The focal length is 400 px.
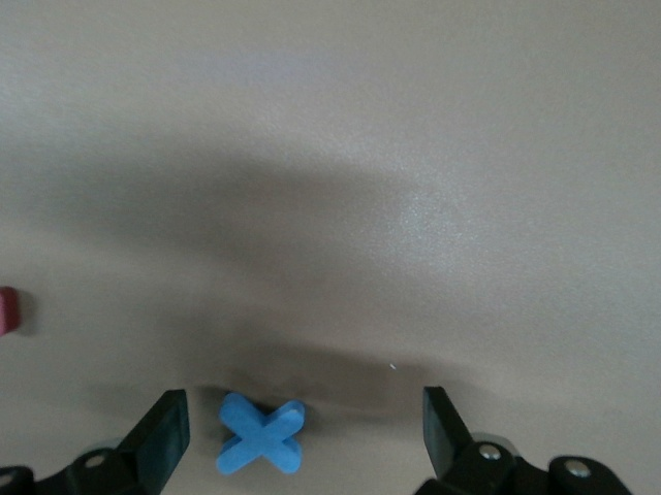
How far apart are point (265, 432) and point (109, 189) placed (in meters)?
0.10

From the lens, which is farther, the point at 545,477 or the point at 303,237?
the point at 303,237

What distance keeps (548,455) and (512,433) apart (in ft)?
0.06

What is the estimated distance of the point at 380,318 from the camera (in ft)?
0.49

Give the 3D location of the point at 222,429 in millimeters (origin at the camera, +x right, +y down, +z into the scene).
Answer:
(-43, 70, 153)

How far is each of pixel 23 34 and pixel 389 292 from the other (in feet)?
0.50

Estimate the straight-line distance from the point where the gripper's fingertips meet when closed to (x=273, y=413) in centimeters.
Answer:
1.7

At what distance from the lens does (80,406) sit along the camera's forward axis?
149mm

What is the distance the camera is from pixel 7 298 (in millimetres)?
140

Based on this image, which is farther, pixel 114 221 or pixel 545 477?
pixel 114 221

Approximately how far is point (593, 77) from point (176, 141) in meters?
0.15

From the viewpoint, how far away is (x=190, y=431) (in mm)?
153

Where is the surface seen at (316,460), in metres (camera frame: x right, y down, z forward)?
(-0.006, 0.083, 0.156)

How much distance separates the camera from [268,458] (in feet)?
0.49

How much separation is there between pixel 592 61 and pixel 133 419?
214 millimetres

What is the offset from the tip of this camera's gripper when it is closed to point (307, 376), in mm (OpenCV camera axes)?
(1, -11, -12)

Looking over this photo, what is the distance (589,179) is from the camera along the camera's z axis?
0.482 feet

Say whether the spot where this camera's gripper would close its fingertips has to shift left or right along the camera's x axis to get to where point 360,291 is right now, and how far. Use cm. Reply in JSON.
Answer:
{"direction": "right", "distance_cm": 2.1}

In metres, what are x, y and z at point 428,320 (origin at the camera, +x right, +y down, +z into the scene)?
(0.036, 0.027, 0.151)

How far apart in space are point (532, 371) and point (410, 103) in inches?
4.44

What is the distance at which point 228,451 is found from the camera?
0.15m

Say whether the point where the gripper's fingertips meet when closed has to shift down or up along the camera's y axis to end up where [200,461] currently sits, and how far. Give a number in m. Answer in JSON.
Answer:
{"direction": "down", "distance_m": 0.023}

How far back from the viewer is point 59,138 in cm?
13.6

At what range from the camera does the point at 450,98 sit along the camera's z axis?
141 millimetres
